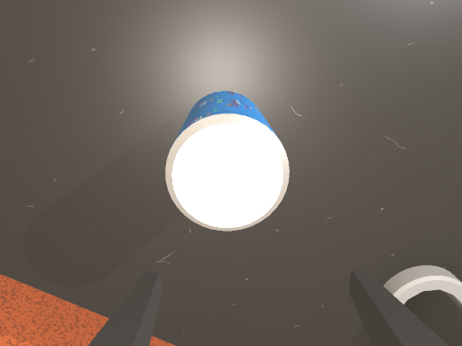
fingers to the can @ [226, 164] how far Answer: 7.1 cm
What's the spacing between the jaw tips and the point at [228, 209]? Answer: 6.7 cm
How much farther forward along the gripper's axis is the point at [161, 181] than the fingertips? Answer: 18.7 cm
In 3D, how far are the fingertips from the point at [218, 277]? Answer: 23.0 cm
